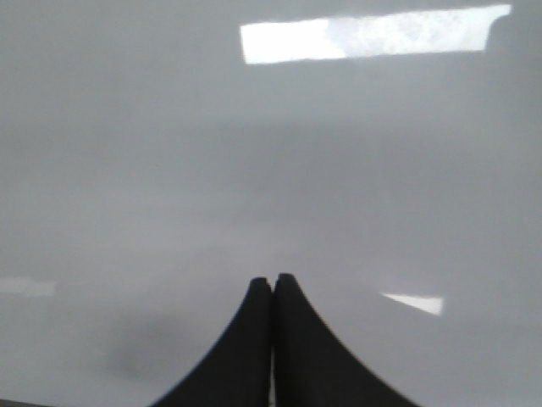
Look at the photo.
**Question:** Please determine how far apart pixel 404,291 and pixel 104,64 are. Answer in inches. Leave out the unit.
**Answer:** 5.9

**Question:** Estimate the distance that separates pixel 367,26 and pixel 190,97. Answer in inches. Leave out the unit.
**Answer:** 3.0

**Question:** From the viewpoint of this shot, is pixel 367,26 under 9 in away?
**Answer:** Yes

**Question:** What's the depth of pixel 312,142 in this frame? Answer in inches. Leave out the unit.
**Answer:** 6.4

